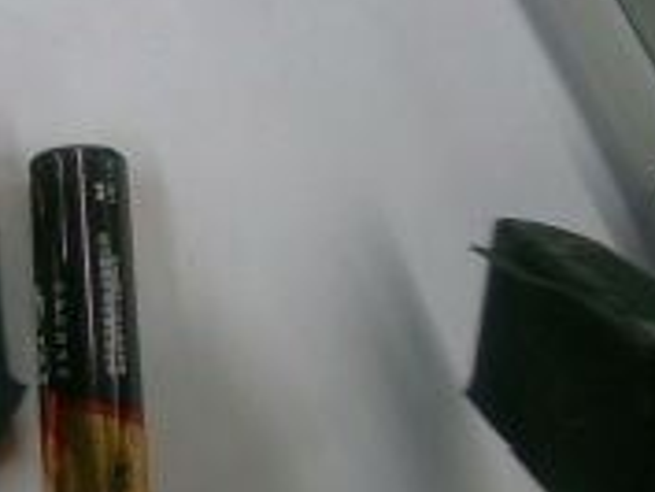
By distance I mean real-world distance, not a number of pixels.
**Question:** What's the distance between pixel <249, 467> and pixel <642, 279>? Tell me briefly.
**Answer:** Straight line: 2.2 inches.

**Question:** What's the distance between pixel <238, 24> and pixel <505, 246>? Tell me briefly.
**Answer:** Straight line: 2.3 inches.

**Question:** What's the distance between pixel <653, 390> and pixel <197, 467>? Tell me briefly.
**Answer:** Straight line: 2.4 inches.

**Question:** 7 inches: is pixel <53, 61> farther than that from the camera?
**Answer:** No.

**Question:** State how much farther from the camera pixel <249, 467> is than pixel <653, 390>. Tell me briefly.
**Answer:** Estimated 1.4 inches.

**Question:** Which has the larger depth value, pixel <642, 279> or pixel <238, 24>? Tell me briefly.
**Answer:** Looks like pixel <238, 24>.

